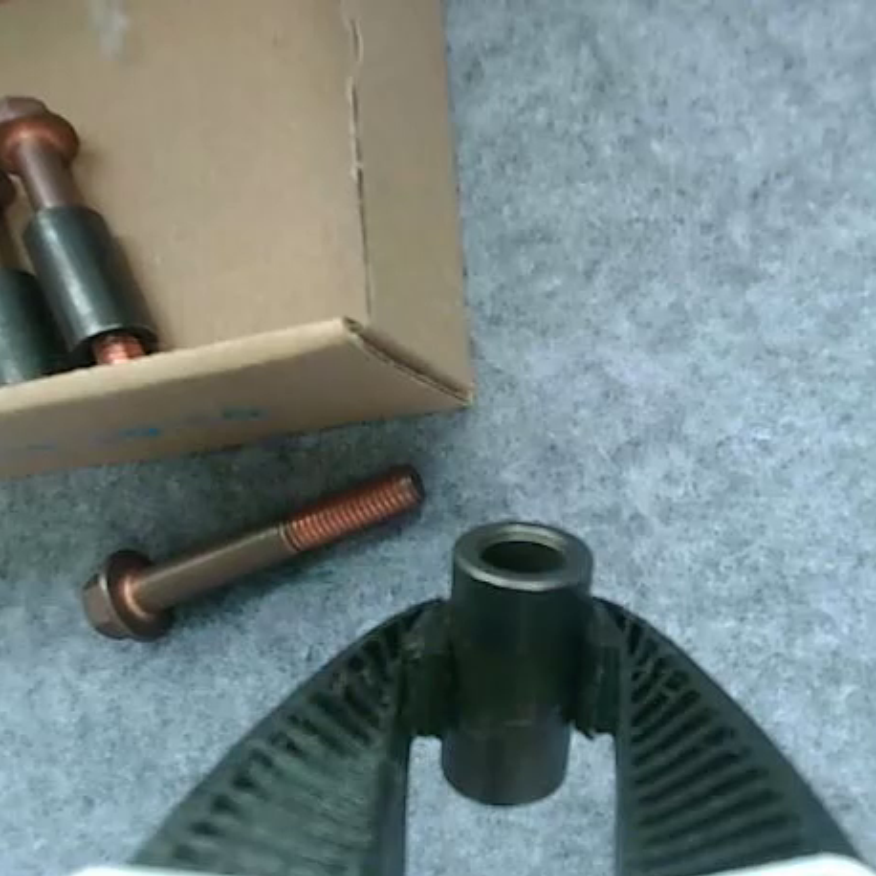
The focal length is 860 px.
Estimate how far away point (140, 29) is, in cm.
21.5
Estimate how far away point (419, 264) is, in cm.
16.0
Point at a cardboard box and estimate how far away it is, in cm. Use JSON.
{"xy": [406, 287], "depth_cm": 15.2}
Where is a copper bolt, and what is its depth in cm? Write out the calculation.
Pixel: (251, 553)
Edges: (85, 609), (419, 506)
Apparent span = sqrt((419 - 85)^2 + (609 - 506)^2) = 350 px
Actual span: about 7.3 cm
Depth = focal length * actual span / apparent span = 860 * 7.3 / 350 = 17.9 cm
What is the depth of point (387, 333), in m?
0.140
